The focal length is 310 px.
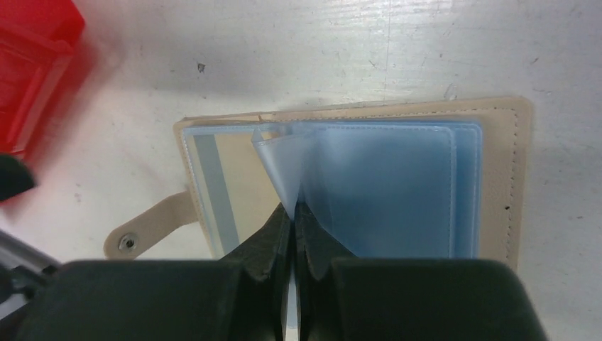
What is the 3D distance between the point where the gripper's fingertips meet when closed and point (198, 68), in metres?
0.083

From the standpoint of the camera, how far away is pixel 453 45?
99 millimetres

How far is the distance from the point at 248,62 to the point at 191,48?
3.4cm

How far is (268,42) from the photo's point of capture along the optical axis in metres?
0.129

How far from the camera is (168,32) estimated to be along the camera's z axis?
0.152 metres

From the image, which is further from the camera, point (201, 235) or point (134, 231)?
point (201, 235)

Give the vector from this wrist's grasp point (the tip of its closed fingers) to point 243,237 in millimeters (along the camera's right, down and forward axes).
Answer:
(-29, 20, 27)

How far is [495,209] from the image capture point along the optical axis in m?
0.111

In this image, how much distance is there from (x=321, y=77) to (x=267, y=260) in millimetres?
77

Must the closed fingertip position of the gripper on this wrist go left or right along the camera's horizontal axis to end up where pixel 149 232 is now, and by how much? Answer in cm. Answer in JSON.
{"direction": "left", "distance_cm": 7.7}

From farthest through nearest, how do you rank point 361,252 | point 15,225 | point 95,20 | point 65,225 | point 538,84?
point 15,225
point 65,225
point 95,20
point 361,252
point 538,84

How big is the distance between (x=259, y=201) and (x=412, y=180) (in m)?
0.077

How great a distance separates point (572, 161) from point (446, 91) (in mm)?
44

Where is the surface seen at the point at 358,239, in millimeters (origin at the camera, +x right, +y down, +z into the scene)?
(27, 31, 137)

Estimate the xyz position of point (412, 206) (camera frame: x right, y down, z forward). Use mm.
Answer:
(45, 14, 121)

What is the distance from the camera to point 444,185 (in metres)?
0.113

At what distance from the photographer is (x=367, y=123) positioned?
11.9 cm

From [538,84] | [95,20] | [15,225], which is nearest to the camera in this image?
[538,84]

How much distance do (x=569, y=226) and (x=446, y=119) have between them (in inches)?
2.13

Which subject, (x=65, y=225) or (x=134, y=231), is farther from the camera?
(x=65, y=225)

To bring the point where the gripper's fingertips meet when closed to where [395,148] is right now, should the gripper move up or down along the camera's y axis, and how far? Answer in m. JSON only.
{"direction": "up", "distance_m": 0.026}

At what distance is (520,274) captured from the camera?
0.379ft

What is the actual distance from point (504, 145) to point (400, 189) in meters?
0.038

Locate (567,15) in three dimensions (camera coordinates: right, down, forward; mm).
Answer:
(74, -43, 84)

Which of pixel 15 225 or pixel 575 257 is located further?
pixel 15 225

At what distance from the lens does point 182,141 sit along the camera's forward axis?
0.173m

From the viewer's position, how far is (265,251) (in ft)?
0.278
